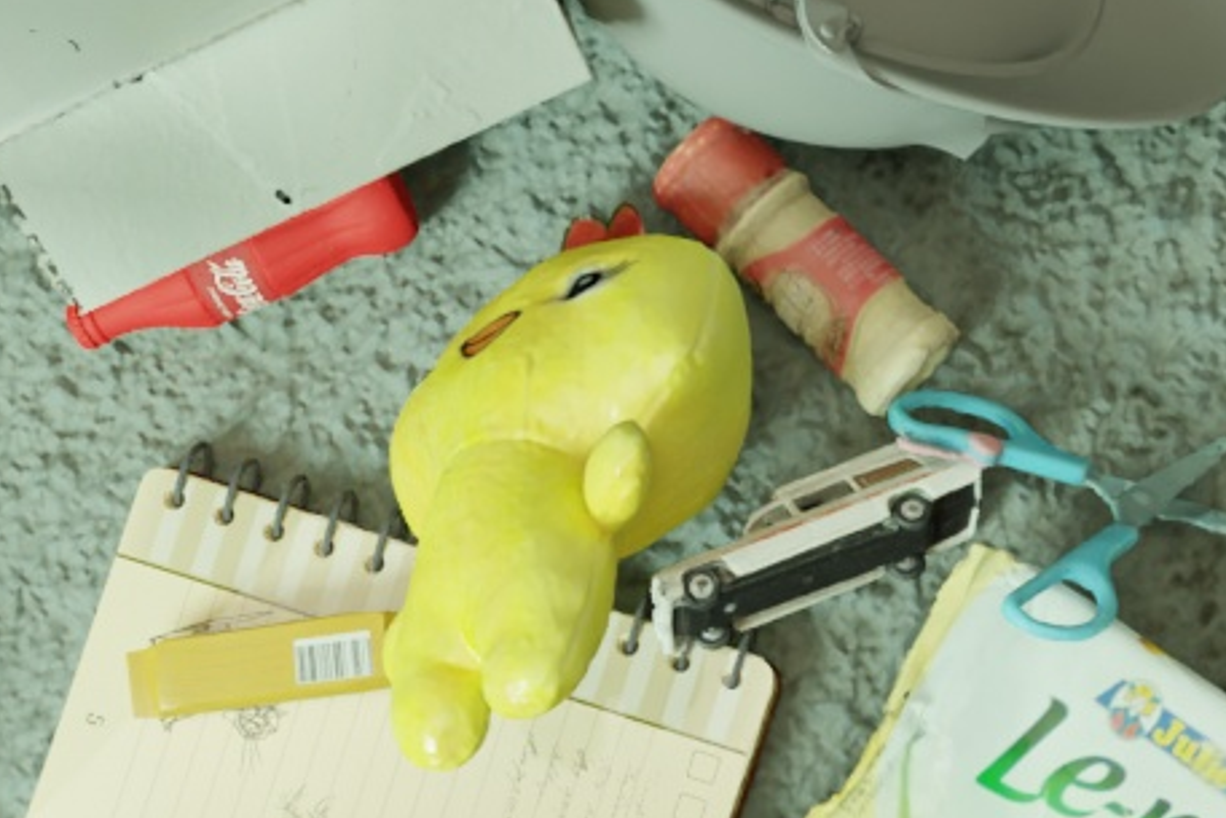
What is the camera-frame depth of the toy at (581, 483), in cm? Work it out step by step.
Edge pixels: (727, 268), (391, 729)
Physical size across the line of sight ≈ 17.3 cm
Size in pixels = √((727 - 391)² + (729 - 268)²) = 570 px
Focal length ≈ 2460 px
Depth = focal length · physical size / size in pixels = 2460 · 17.3 / 570 = 74.7 cm
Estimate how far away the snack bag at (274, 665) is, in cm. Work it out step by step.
Edge pixels: (129, 682), (383, 650)
Physical size across the line of sight ≈ 8.2 cm
Size in pixels = √((383 - 129)² + (682 - 650)²) = 256 px
Depth = focal length · physical size / size in pixels = 2460 · 8.2 / 256 = 78.8 cm
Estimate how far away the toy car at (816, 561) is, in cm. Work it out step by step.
Edge pixels: (648, 609), (981, 475)
Physical size across the line of sight ≈ 11.4 cm
Size in pixels = √((981 - 648)² + (609 - 475)²) = 359 px
Depth = focal length · physical size / size in pixels = 2460 · 11.4 / 359 = 78.1 cm
